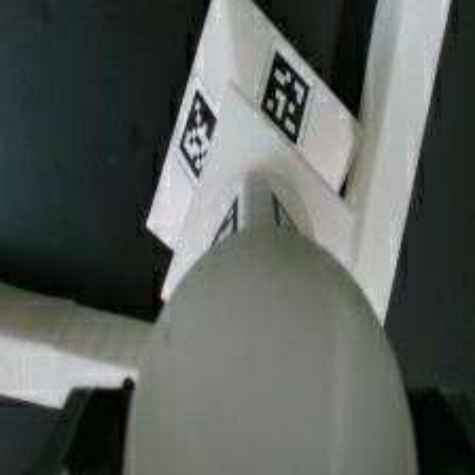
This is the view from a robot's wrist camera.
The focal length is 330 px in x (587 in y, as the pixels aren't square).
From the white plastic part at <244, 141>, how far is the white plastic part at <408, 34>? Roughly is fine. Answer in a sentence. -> The actual distance between the white plastic part at <244, 141> and the white plastic part at <408, 34> is close to 0.08 meters.
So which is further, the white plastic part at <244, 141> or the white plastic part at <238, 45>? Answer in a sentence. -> Of the white plastic part at <244, 141> and the white plastic part at <238, 45>, the one with the larger depth is the white plastic part at <238, 45>.
